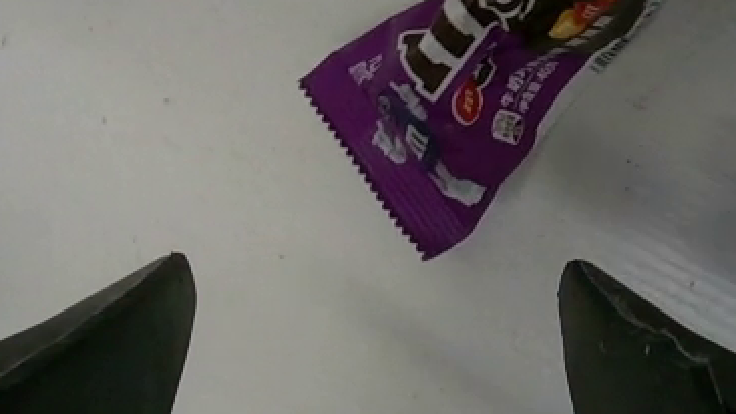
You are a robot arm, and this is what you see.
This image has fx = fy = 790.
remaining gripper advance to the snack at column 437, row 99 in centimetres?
5.4 cm.

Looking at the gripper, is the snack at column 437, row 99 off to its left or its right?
Right.

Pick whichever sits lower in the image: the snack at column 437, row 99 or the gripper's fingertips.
The gripper's fingertips.

